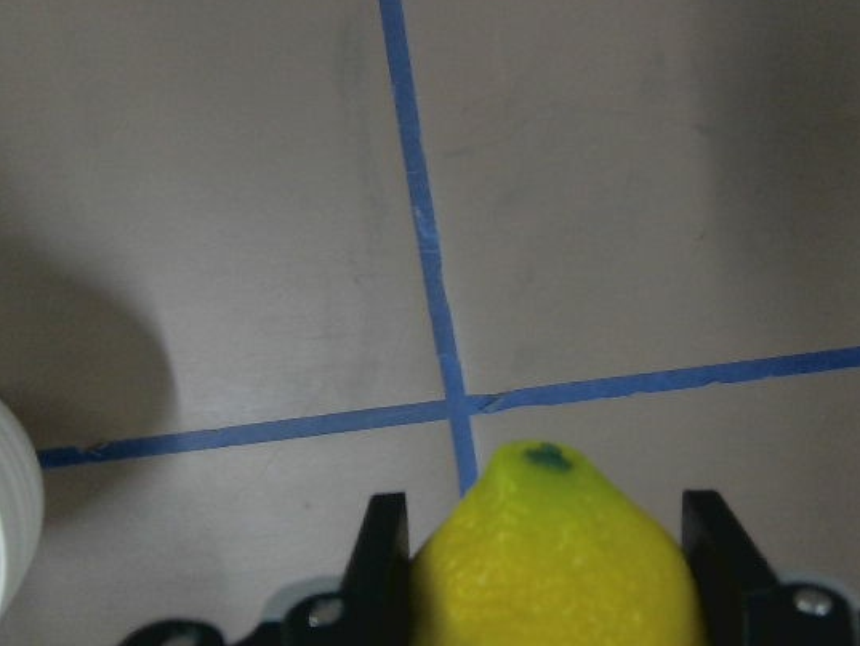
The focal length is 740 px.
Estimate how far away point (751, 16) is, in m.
0.323
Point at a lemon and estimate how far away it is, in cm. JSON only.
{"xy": [543, 557], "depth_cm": 12.6}
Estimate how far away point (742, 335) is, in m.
0.347
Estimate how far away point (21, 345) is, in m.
0.361
